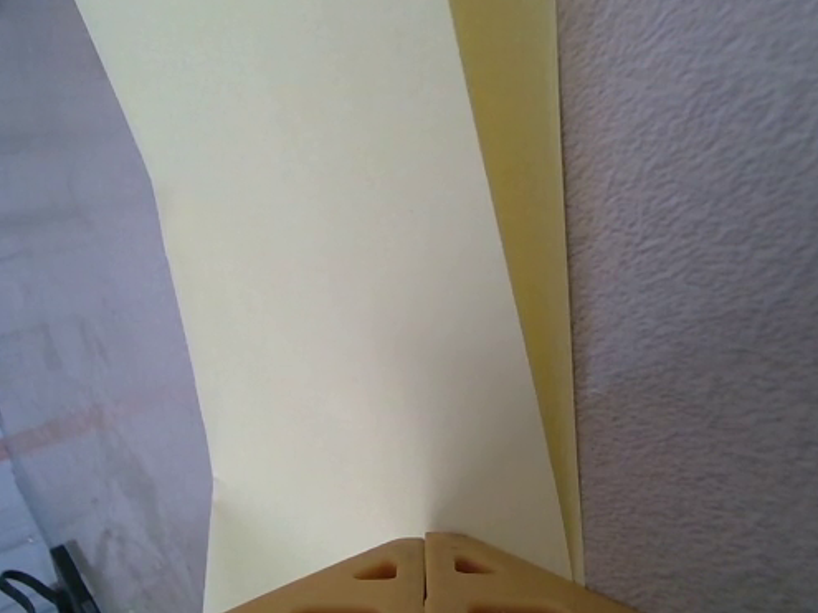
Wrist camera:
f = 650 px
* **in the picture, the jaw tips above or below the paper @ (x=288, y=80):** below
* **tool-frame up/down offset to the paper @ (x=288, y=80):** up 6 cm
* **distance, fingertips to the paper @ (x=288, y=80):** 7 cm
